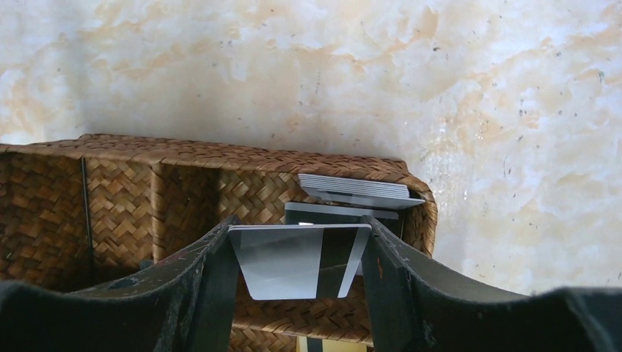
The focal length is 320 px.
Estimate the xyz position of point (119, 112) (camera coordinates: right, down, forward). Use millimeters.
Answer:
(-153, -52, 251)

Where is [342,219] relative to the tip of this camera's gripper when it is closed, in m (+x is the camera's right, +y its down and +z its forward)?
(0.028, 0.011, 0.093)

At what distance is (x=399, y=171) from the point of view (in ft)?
0.614

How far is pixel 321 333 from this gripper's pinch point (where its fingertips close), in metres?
0.075

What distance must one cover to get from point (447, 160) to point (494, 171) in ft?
0.111

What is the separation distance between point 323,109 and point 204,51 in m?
0.099

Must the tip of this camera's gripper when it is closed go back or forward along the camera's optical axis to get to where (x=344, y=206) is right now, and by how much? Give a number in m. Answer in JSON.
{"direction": "forward", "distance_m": 0.091}

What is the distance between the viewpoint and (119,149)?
0.188 metres

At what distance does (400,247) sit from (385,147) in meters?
0.139

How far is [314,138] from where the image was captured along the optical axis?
0.237 m

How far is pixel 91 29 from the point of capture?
0.241 metres

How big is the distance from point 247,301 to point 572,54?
10.51 inches

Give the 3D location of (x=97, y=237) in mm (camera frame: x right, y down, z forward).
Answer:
(-185, 51, 271)

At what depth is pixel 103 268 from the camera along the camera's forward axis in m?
0.276

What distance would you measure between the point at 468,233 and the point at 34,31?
14.53 inches

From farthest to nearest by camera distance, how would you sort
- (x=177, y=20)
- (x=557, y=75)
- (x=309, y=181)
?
1. (x=177, y=20)
2. (x=557, y=75)
3. (x=309, y=181)

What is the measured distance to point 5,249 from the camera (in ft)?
0.656

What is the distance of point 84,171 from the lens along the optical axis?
0.258m

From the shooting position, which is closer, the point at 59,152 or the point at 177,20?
the point at 59,152

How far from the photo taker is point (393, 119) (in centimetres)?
22.7

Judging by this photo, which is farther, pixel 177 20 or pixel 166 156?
pixel 177 20

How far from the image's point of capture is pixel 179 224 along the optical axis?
20.3cm

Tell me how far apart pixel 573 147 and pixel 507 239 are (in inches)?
3.05

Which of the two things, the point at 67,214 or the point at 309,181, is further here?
the point at 67,214

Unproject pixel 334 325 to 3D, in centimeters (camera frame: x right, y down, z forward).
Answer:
(1.3, 8.7, 18.6)

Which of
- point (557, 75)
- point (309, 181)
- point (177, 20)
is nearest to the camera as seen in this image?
point (309, 181)

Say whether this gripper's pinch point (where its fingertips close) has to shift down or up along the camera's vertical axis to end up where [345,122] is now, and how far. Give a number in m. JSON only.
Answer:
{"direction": "up", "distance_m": 0.061}
